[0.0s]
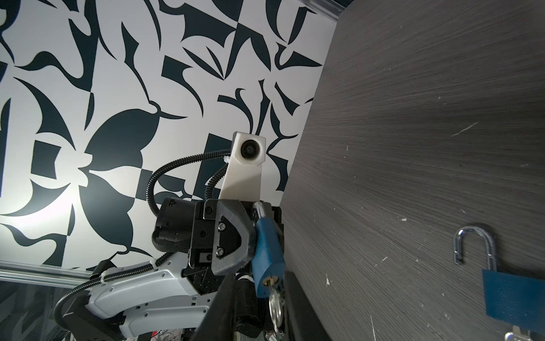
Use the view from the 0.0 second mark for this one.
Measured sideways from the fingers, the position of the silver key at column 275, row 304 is 0.7 cm to the right.
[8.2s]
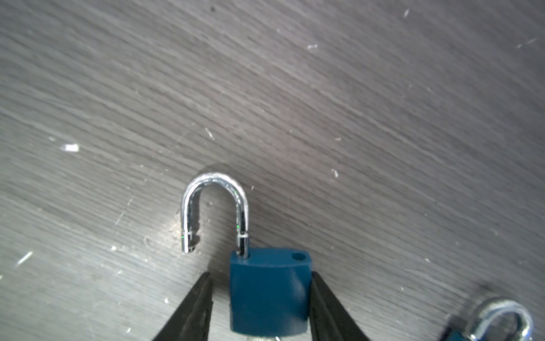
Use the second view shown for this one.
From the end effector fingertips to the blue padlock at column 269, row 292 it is 1.4 cm.
